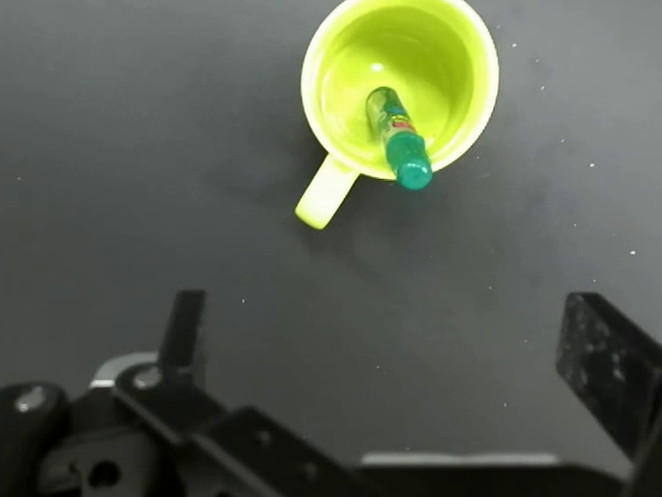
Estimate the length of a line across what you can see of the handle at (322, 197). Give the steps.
True size ≈ 3.5 cm
Opposite edges: (306, 224), (343, 165)
Apparent size = √((343 - 306)² + (224 - 165)²) = 70 px
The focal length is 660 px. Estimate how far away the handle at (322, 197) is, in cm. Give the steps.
Depth = focal length × true size / apparent size = 660 × 3.5 / 70 = 33.0 cm
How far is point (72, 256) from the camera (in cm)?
41.9
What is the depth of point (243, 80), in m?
0.394
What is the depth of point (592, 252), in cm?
38.7
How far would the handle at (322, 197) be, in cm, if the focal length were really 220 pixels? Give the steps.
Depth = focal length × true size / apparent size = 220 × 3.5 / 70 = 11.0 cm
